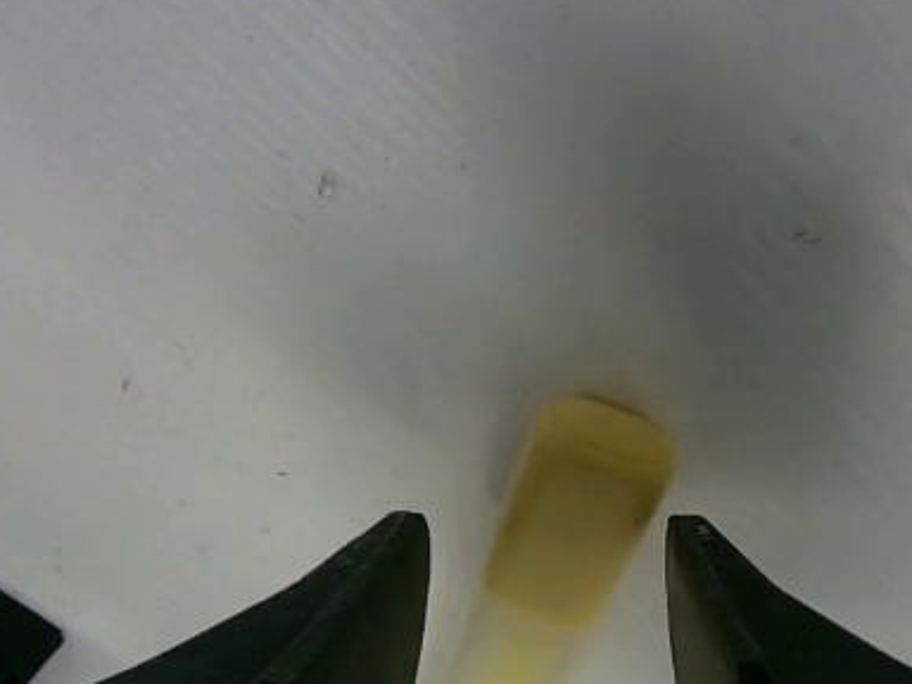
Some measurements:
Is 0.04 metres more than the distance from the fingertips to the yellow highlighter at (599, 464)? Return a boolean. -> True
